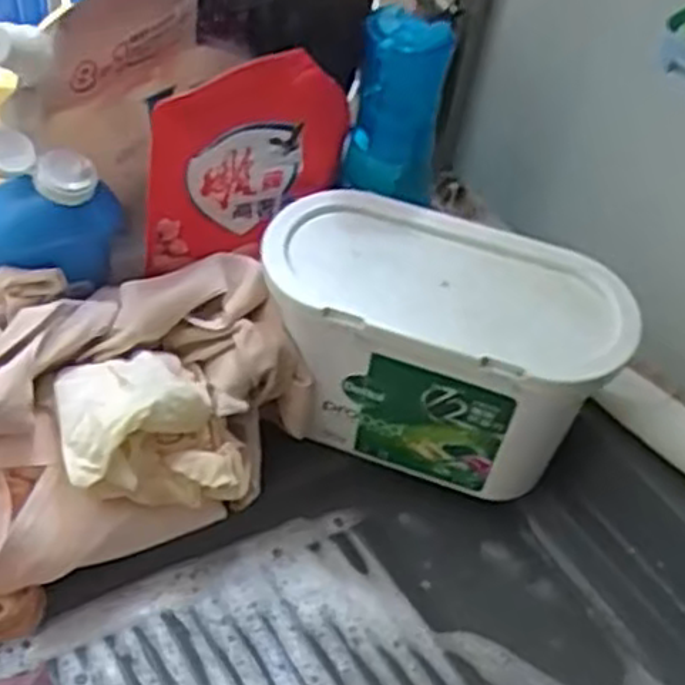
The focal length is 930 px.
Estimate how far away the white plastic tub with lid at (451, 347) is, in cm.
57.8
